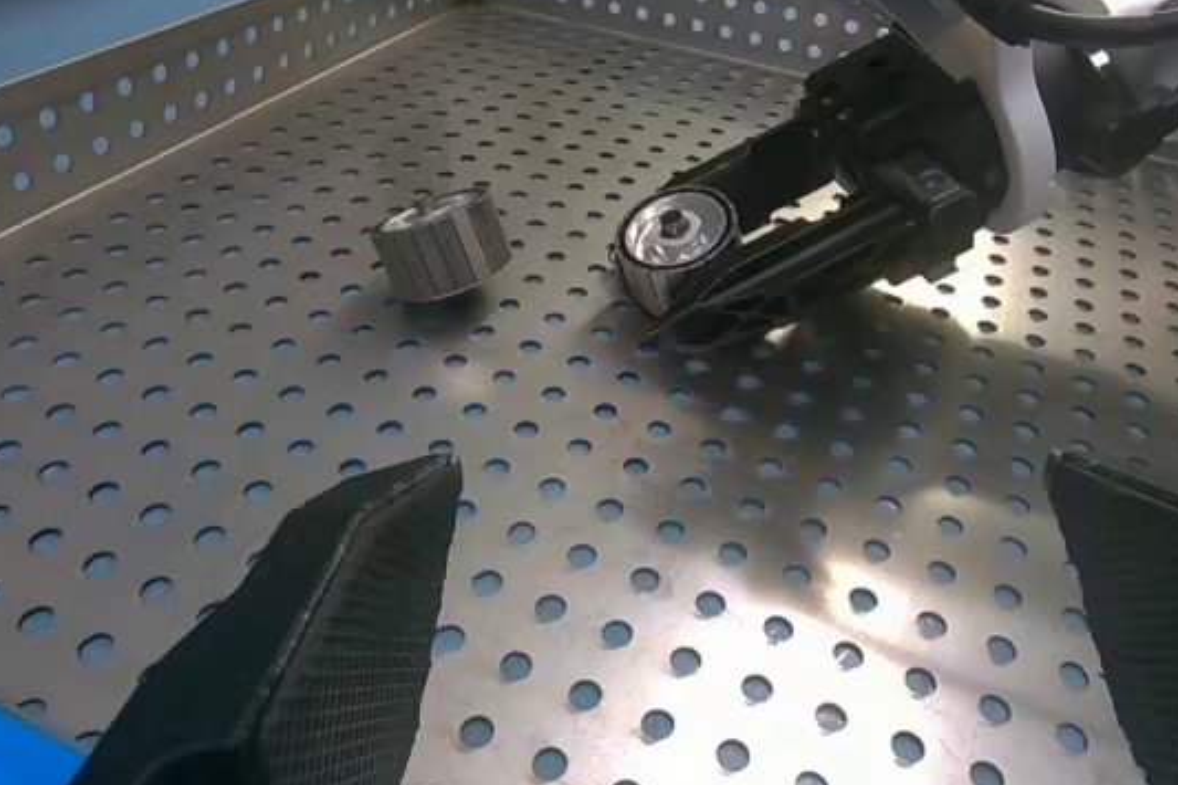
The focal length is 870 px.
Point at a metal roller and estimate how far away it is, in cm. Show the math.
Location: (440, 246)
Opposite edges: (385, 270), (498, 220)
Size in pixels = √((498 - 385)² + (270 - 220)²) = 124 px
True size ≈ 3.4 cm
Depth = focal length × true size / size in pixels = 870 × 3.4 / 124 = 23.9 cm
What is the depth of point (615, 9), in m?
0.43
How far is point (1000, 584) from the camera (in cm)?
19.2
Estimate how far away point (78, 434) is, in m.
0.20
